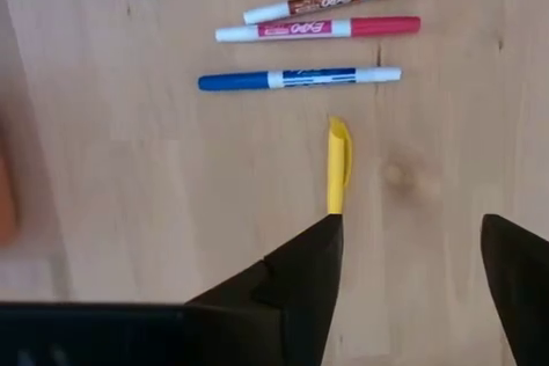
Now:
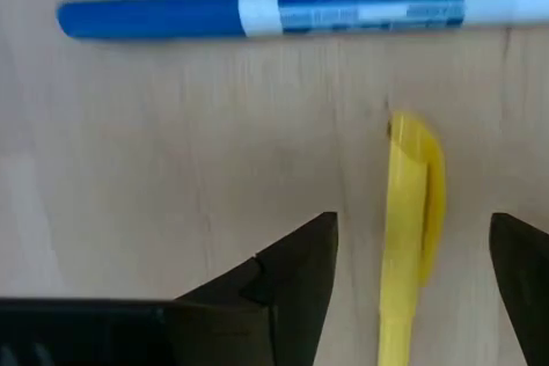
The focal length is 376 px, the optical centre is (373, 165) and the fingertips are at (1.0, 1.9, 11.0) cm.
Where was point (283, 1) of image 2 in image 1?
[284, 75]
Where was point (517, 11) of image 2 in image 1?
[376, 77]
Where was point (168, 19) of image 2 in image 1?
[241, 83]
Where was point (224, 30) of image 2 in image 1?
[260, 86]
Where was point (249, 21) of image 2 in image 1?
[271, 83]
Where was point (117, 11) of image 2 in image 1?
[221, 80]
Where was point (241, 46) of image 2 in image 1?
[268, 93]
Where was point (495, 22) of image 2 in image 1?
[369, 81]
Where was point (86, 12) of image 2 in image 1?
[208, 80]
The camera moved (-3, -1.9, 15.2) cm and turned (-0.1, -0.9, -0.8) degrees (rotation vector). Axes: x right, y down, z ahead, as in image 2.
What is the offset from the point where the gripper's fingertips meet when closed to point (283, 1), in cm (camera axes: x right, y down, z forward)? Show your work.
Match in image 1: (284, 75)
Lens distortion: small
Without the rotation = (284, 75) rotated by (0.1, 0.9, 0.8) degrees = (291, 73)
Disparity in y = 73 - 1 = 72 px
Pixels from centre = 73 - 165 = -92 px
Depth = (focal length * move down - pixels from centre * move ahead) / disparity = (376 * (-1.9) - (-92) * 15.2) / 72 = (-714.4 - (-1398.4)) / 72 = 684 / 72 = 9.5 cm
Right of the camera = (x - centre x) * depth / focal length = (283 - 373) * 9.5 / 376 = -2.3 cm
Down from the camera = (y - centre y) * depth / focal length = (1 - 165) * 9.5 / 376 = -4.1 cm
Offset = (right, down, depth) - fingertips = (-2.3, -4.1, 9.5) - (1.0, 1.9, 11.0) = (-3.3, -6.0, -1.5) cm
Would the fingertips close on that exact spot? no
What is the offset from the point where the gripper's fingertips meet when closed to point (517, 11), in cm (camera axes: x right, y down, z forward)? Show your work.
Match in image 1: (376, 77)
Lens distortion: small
Without the rotation = (376, 77) rotated by (0.1, 0.9, 0.8) degrees = (383, 76)
Disparity in x = 383 - 517 = -134 px
Pixels from centre = 383 - 373 = 10 px
Depth = (focal length * move right - pixels from centre * move ahead) / disparity = (376 * (-3) - 10 * 15.2) / (-134) = (-1128 - 152) / (-134) = -1280 / (-134) = 9.6 cm
Right of the camera = (x - centre x) * depth / focal length = (517 - 373) * 9.6 / 376 = 3.7 cm
Down from the camera = (y - centre y) * depth / focal length = (11 - 165) * 9.6 / 376 = -3.9 cm
Offset = (right, down, depth) - fingertips = (3.7, -3.9, 9.6) - (1.0, 1.9, 11.0) = (2.7, -5.8, -1.4) cm
Would the fingertips close on that exact spot? no
